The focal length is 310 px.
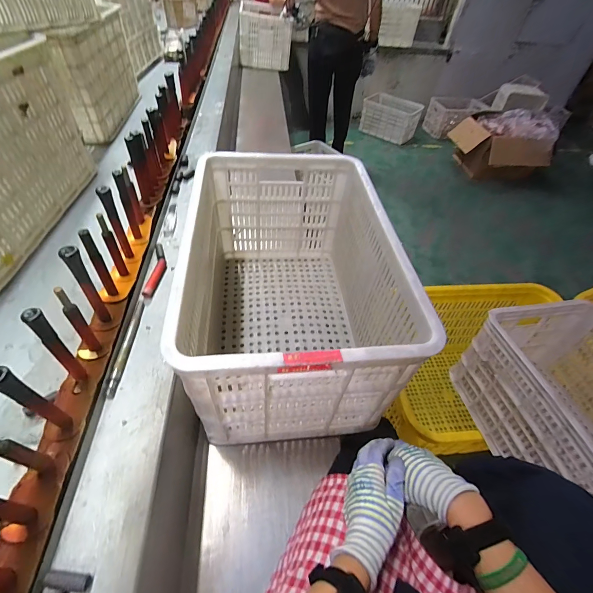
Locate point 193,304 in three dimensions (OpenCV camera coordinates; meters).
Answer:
(-0.163, 0.013, 0.500)

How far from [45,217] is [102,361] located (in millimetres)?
429

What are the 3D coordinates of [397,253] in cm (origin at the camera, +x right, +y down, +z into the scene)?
(16.8, -7.2, 52.1)

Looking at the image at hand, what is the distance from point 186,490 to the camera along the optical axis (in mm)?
530

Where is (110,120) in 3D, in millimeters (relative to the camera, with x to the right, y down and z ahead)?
(-603, -570, 1019)

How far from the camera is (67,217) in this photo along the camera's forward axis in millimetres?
724

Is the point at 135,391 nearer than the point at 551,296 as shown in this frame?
Yes

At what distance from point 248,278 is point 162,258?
10.81 inches

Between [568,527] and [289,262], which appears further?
[289,262]

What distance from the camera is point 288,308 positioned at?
2.623 feet

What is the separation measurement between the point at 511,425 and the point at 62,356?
995mm

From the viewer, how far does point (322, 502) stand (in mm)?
483

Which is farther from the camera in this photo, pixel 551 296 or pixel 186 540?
pixel 551 296

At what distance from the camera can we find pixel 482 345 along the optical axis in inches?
35.09

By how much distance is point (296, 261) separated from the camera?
0.944 meters

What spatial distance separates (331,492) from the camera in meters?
0.493

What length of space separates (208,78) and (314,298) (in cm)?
132.5

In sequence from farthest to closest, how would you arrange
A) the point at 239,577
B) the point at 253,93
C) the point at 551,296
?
1. the point at 253,93
2. the point at 551,296
3. the point at 239,577

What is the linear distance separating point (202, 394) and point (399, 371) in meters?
0.274

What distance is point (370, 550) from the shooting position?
373mm

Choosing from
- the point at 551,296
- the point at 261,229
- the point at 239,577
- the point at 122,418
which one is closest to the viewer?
the point at 122,418

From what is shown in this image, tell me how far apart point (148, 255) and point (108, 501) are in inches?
17.34

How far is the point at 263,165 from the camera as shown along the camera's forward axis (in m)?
0.735
